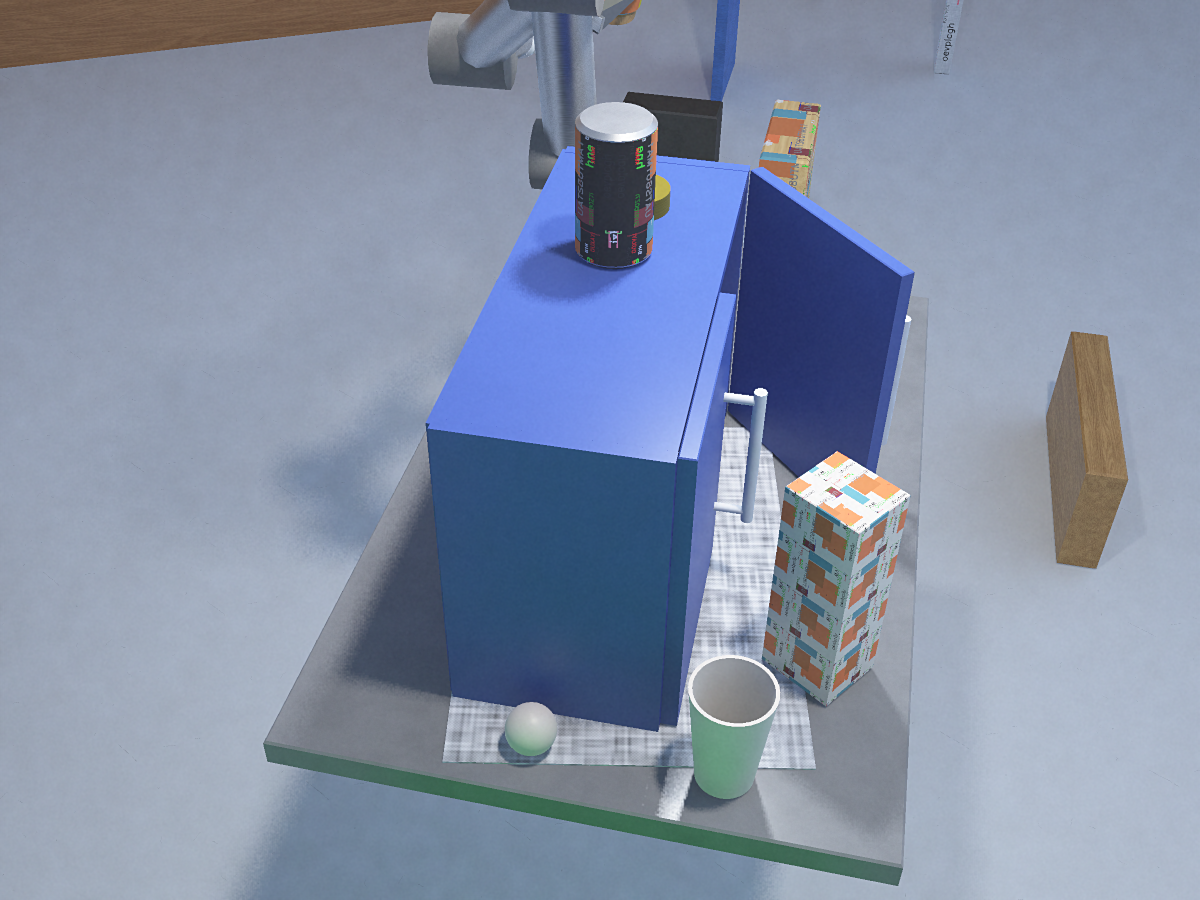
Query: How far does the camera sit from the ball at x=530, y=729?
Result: About 102.9 cm
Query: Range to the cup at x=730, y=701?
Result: About 102.9 cm
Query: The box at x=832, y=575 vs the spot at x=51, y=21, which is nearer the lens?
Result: The box at x=832, y=575
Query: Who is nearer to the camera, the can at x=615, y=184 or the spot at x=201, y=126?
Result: The can at x=615, y=184
